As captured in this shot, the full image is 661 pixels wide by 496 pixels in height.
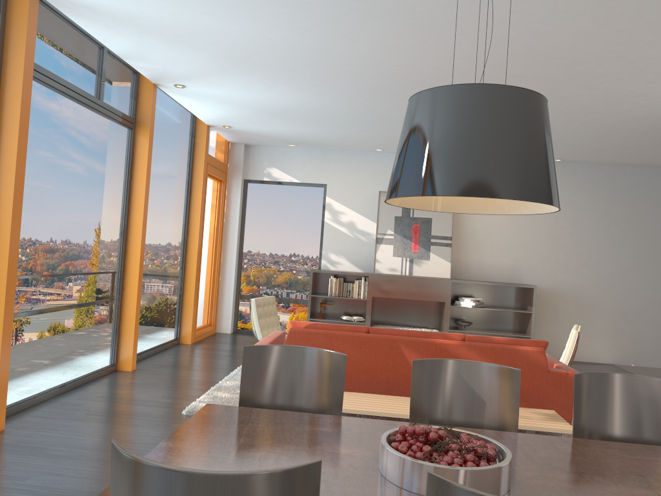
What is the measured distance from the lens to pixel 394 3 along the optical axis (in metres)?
3.90

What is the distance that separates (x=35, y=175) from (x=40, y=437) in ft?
6.62

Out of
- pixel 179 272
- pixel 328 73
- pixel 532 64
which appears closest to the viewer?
pixel 532 64

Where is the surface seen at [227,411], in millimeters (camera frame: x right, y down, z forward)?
(-441, 720, 2453)

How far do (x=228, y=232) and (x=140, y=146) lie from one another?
3.36 meters

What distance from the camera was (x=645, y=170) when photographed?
906 cm

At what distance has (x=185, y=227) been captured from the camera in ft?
26.7

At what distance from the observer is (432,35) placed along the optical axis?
174 inches

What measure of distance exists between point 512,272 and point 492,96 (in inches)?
313

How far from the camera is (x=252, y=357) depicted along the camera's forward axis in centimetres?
264

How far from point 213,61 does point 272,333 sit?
262 centimetres

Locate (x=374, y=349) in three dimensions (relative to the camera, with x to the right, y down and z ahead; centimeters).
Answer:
(35, 85, 455)

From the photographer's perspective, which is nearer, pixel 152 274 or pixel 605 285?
pixel 152 274

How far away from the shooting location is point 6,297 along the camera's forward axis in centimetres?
402

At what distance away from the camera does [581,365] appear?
871 centimetres

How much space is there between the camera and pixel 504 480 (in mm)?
1753

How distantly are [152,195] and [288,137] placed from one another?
2579 mm

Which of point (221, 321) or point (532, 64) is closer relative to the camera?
point (532, 64)

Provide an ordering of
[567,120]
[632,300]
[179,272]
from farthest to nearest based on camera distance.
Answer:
[632,300] > [179,272] > [567,120]

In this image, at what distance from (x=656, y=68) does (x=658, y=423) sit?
3446 millimetres

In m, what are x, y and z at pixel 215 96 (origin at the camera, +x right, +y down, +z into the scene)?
(-1.33, -1.70, 6.64)

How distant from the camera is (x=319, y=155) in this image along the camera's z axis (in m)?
9.51

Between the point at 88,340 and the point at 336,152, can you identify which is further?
the point at 336,152
